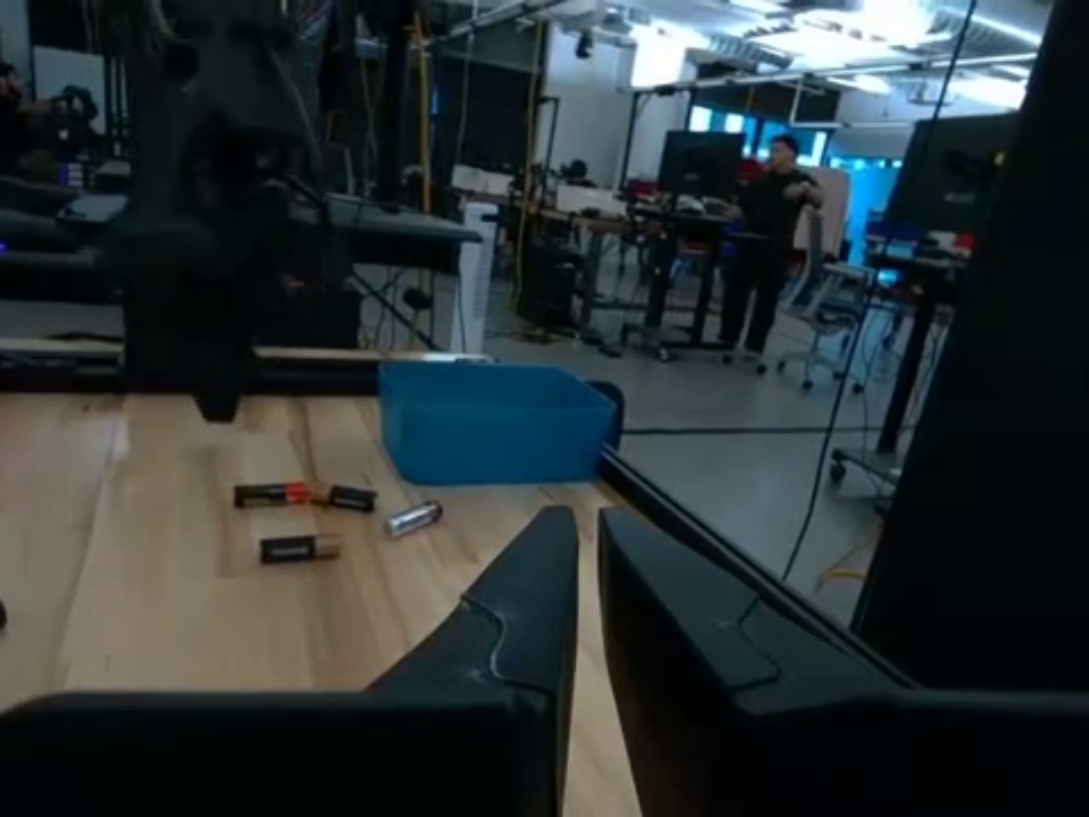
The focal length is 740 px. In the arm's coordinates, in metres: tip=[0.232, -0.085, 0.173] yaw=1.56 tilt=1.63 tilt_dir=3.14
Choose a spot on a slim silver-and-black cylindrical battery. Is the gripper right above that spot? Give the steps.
Slim silver-and-black cylindrical battery: at (416, 518)
Where the gripper would land: below the picture
Error right in the picture ≈ -0.053 m
Error up in the picture ≈ 0.366 m
Picture right, in the arm's axes = (cos(yaw), sin(yaw)) = (cos(1.56), sin(1.56)) = (0.011, 1.000)
Picture up, in the arm's axes = (-sin(yaw), cos(yaw)) = (-1.000, 0.011)
Move = error right × picture right + error up × picture up = -0.053 × (0.011, 1.000) + 0.366 × (-1.000, 0.011) = (-0.367, -0.049) m
New position = tip + move = (0.232, -0.085) + (-0.367, -0.049) = (-0.135, -0.134) m
Distance to move = √((-0.367)² + (-0.049)²) = 0.370 m
Lined up (within 0.02 m)? 0.370 ≥ 0.02, so no
